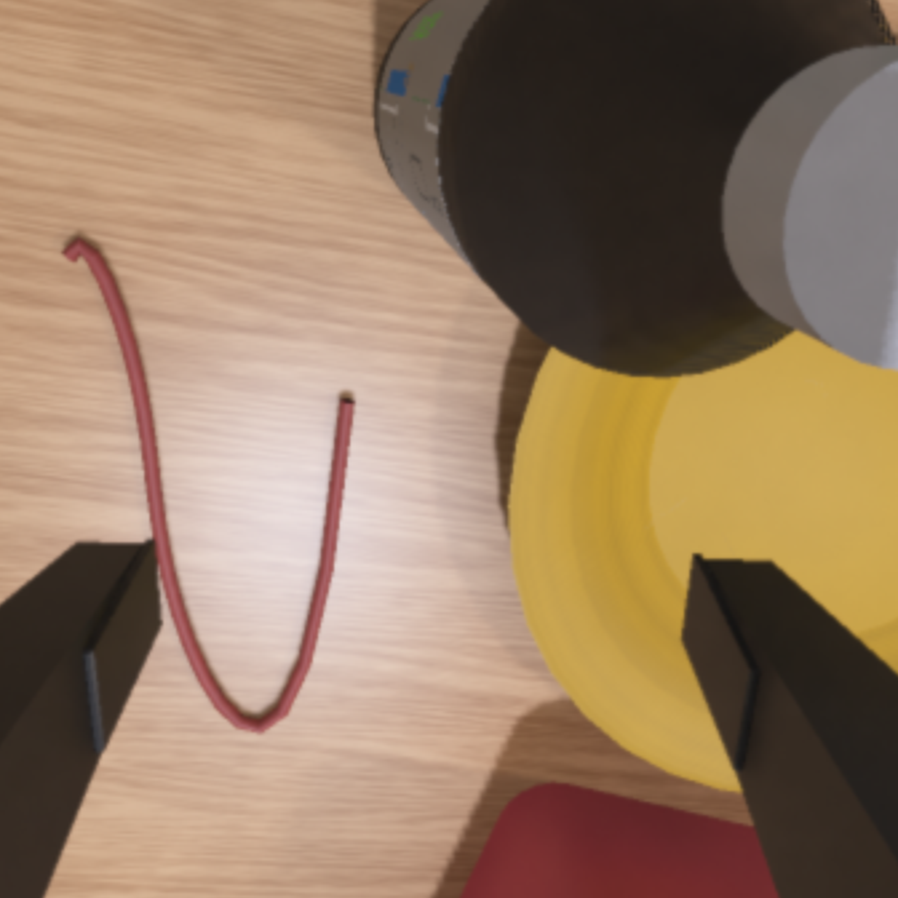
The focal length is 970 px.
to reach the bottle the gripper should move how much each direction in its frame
Right 1.0 inches, up 2.2 inches, forward 0.5 inches.
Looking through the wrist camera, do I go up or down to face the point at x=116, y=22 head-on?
Up.
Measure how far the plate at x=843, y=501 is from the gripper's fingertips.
~9.7 inches.
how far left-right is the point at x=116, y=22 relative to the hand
Left 3.2 inches.
